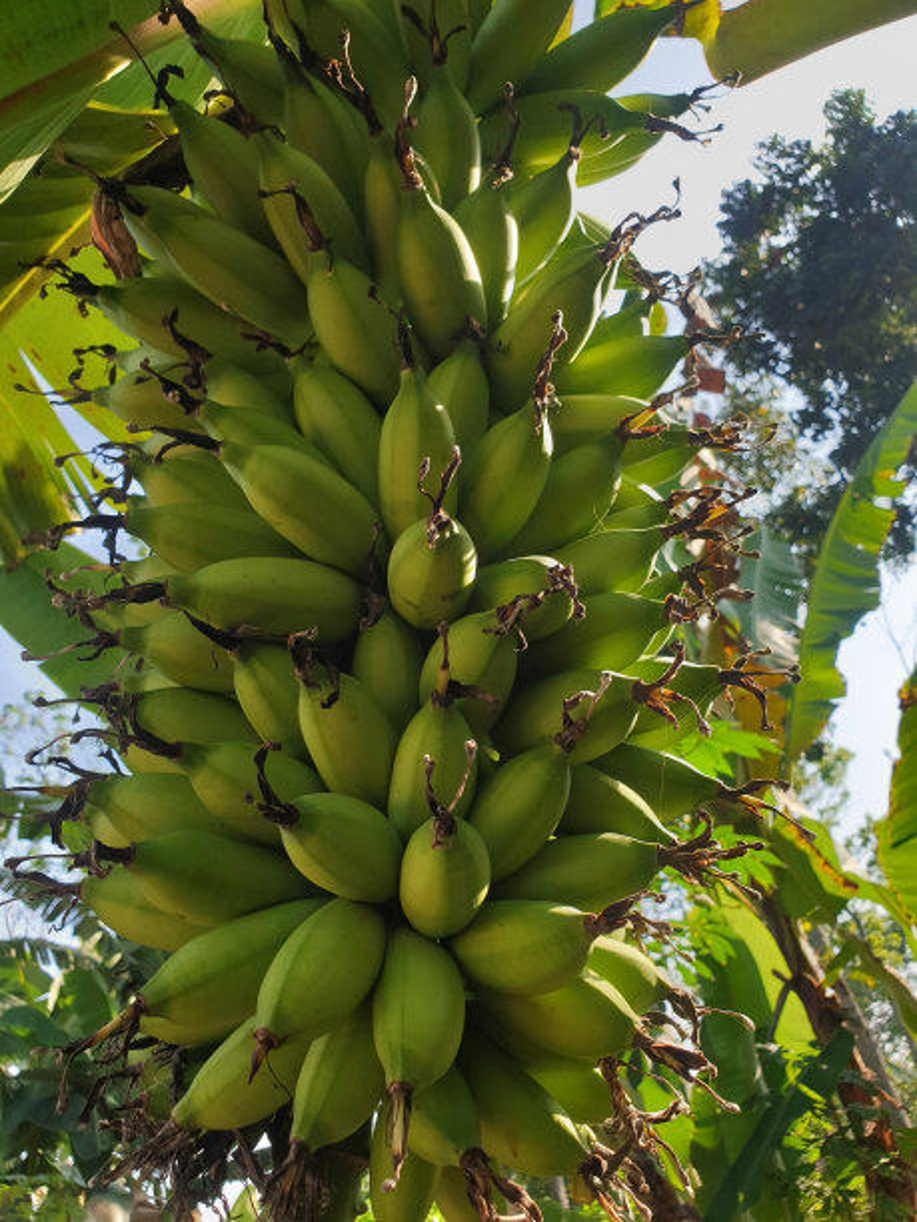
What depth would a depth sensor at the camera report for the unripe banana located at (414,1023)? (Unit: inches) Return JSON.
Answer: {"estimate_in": 25}
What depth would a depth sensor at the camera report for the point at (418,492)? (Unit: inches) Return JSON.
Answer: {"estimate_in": 30}
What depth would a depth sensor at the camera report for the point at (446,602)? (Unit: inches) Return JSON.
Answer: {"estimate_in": 29}
